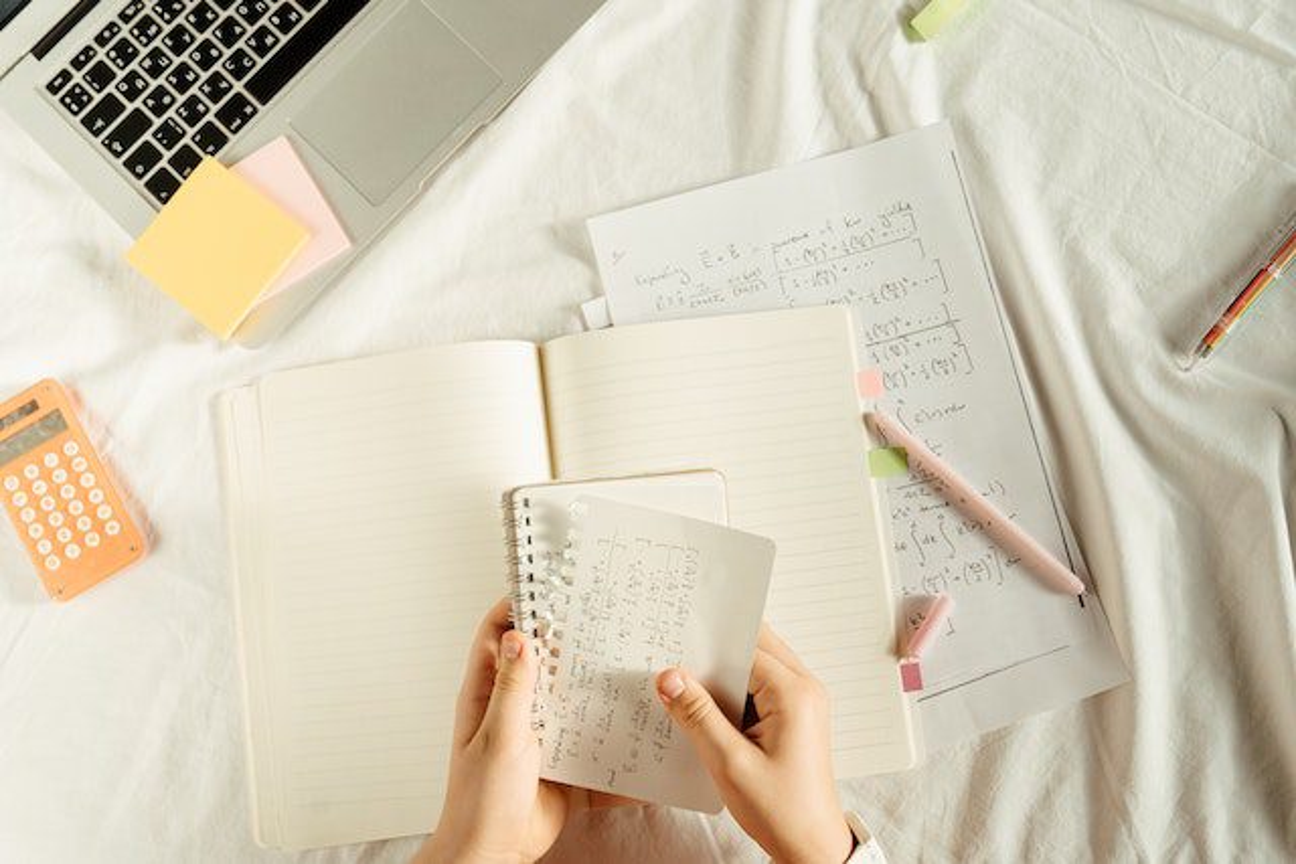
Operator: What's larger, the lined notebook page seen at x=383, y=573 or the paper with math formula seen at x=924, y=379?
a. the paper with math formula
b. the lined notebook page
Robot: a.
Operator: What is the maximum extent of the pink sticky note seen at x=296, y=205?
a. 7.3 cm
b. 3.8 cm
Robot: a.
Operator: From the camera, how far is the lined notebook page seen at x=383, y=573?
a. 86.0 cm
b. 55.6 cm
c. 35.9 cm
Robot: a.
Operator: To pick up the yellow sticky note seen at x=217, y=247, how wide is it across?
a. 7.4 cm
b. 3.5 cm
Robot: a.
